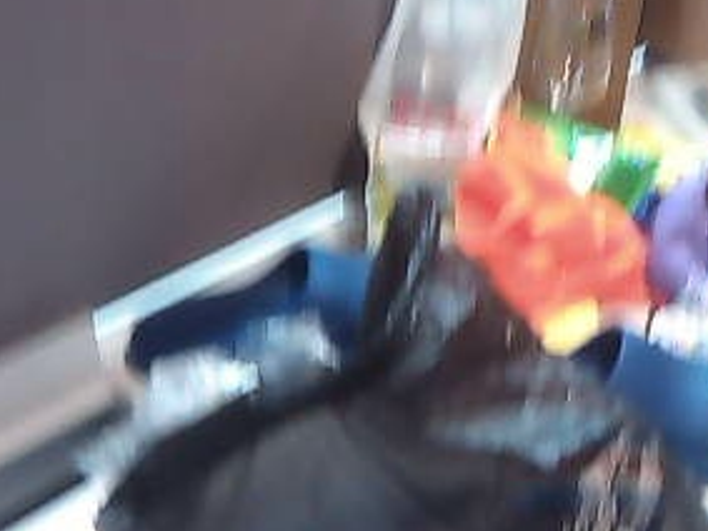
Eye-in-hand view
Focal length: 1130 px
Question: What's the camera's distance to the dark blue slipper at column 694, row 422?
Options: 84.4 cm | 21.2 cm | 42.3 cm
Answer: 84.4 cm

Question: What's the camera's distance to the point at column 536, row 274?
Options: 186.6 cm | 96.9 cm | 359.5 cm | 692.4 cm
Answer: 96.9 cm

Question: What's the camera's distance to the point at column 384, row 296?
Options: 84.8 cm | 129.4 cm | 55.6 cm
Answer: 55.6 cm

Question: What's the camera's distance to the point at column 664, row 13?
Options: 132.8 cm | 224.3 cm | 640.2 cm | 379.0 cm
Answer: 132.8 cm

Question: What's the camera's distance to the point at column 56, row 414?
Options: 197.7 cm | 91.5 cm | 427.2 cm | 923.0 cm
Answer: 91.5 cm

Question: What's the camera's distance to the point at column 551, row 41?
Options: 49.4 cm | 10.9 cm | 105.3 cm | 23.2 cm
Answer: 105.3 cm

